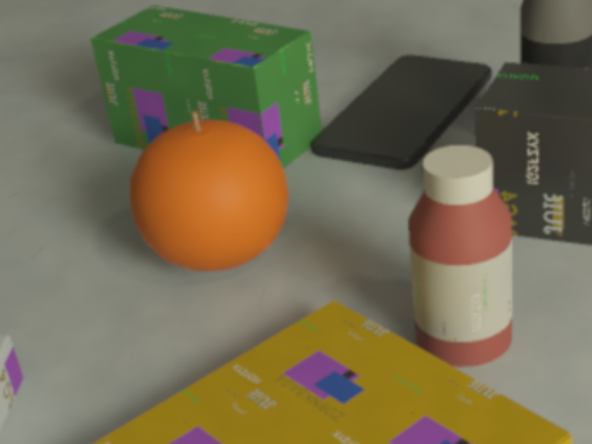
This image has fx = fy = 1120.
distance between the point at x=495, y=342 and the box near x=209, y=77 (cm):
25.9
the box near x=209, y=77 depth estimate (cm):
67.6
Distance (the point at x=26, y=321, the phone near x=401, y=111) (cm):
28.0
depth to the phone near x=401, y=111 (cm):
73.3
farther from lens, the point at x=400, y=124 or the point at x=504, y=170:
point at x=400, y=124
the point at x=14, y=372 depth from viewpoint (cm):
53.7
